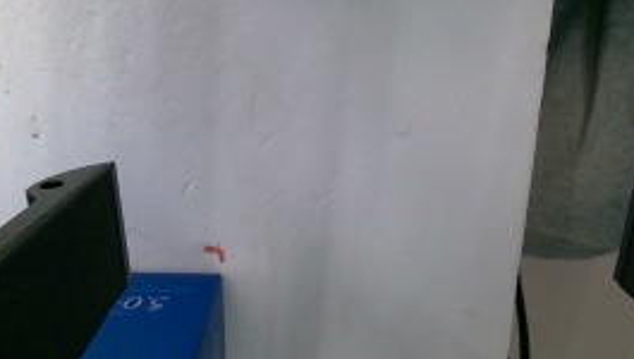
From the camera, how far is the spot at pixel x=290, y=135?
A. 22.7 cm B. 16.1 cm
A.
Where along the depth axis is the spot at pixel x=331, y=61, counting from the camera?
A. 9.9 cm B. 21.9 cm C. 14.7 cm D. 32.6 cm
B.
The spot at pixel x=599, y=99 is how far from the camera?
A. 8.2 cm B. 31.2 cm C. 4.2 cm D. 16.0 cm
B.
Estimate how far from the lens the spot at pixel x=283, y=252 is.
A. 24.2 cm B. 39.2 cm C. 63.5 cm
A.
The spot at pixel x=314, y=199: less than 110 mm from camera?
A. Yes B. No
B.
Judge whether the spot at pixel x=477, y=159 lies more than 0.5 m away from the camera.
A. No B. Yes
A.
